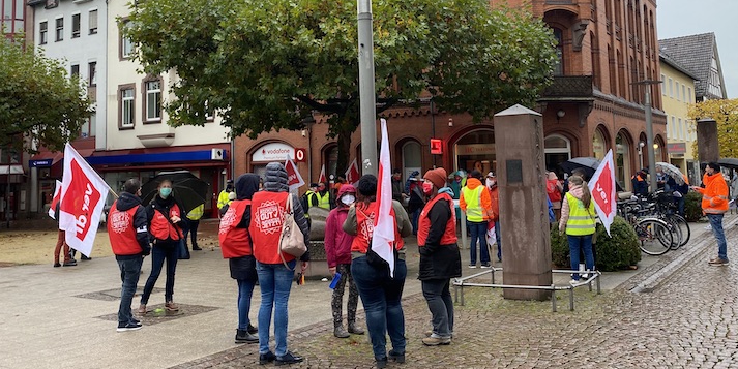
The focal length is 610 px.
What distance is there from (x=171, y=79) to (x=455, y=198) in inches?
735

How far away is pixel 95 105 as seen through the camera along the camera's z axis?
34.1 meters

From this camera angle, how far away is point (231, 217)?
6415 mm

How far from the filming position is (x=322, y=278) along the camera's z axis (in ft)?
35.6

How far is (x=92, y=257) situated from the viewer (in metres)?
16.2

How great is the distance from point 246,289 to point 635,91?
1174 inches

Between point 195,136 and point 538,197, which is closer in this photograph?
point 538,197

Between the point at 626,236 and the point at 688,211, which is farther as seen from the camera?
the point at 688,211

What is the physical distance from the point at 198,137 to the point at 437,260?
88.3 ft

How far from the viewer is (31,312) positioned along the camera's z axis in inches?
342

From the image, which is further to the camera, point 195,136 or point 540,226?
point 195,136

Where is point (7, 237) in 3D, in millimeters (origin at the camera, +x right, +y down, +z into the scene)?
(-14967, 2187, 25276)

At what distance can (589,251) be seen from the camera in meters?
9.49

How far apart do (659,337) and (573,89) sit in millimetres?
18455

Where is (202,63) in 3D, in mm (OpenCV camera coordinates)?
(-4399, -3197, 16076)

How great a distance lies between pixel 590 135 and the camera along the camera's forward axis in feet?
79.4

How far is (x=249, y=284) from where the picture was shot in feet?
21.2

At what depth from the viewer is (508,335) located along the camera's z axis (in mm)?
6619

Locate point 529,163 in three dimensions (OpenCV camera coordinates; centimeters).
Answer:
(231, -30, 873)

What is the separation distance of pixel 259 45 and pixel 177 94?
3.88 meters

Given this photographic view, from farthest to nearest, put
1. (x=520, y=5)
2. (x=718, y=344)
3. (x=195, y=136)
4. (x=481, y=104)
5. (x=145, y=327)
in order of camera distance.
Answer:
(x=195, y=136) > (x=520, y=5) > (x=481, y=104) > (x=145, y=327) > (x=718, y=344)

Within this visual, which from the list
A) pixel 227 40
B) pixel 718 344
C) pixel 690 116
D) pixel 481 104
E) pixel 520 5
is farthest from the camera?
pixel 690 116

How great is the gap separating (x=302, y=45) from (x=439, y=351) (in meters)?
9.65
